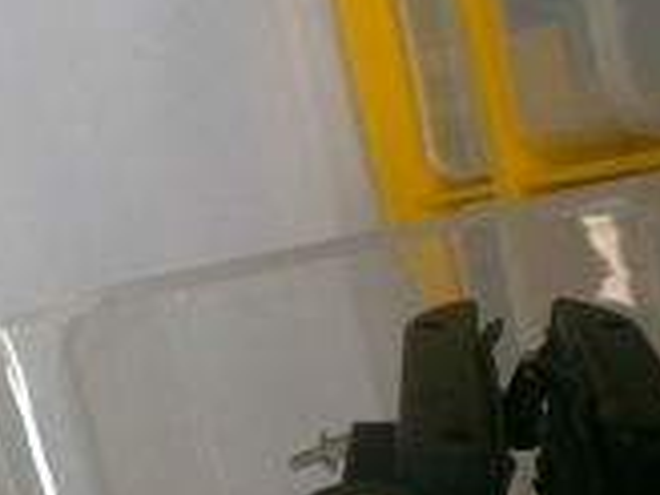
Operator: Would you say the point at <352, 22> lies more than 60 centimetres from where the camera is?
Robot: No
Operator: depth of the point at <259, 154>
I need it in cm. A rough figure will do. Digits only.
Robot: 29
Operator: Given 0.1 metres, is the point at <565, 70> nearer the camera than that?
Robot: No
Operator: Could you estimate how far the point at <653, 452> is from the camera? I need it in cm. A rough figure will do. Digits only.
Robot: 8
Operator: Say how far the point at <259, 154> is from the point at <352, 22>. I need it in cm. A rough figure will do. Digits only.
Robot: 5
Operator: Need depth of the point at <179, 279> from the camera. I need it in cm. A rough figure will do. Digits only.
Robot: 29
